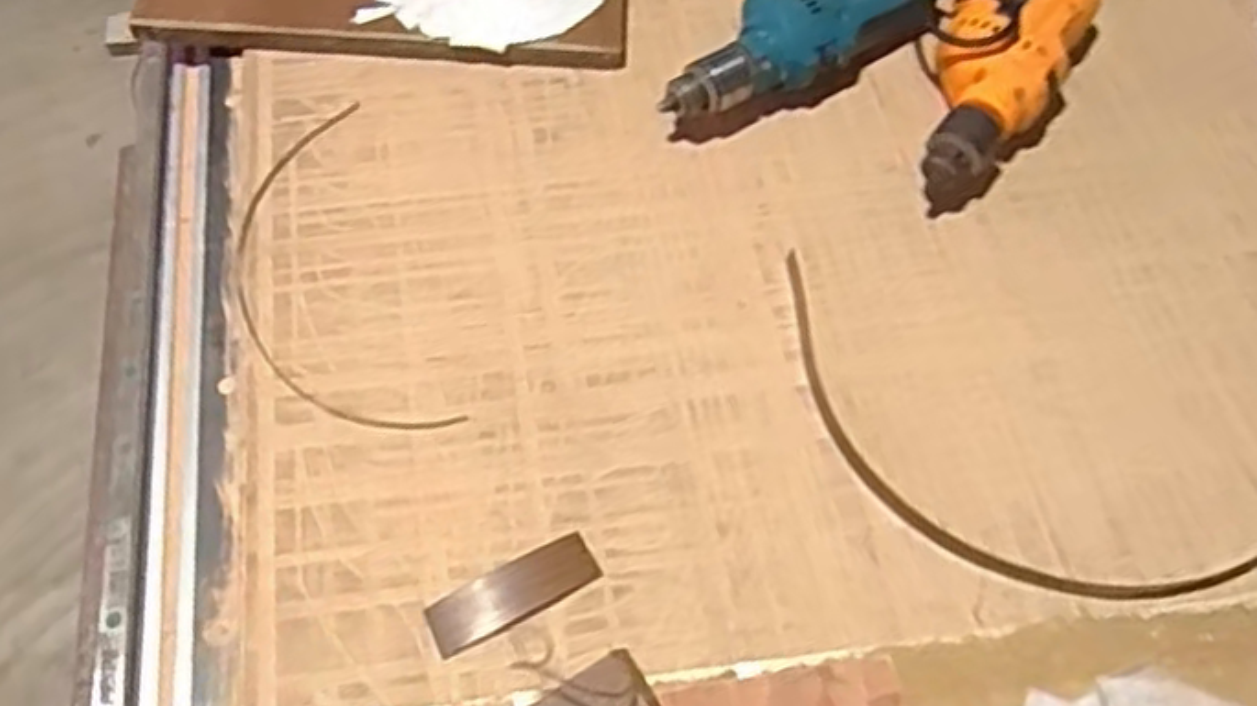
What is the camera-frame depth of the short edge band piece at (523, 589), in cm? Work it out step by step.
Opposite edges: (432, 634), (591, 552)
Actual span across the view ≈ 10.3 cm
Apparent span = √((591 - 432)² + (634 - 552)²) = 179 px
Focal length ≈ 1120 px
Depth = focal length × actual span / apparent span = 1120 × 10.3 / 179 = 64.4 cm
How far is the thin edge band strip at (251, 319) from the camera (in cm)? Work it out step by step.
Opposite edges: (327, 117), (434, 431)
Actual span across the view ≈ 22.7 cm
Apparent span = √((434 - 327)² + (431 - 117)²) = 332 px
Depth = focal length × actual span / apparent span = 1120 × 22.7 / 332 = 76.6 cm
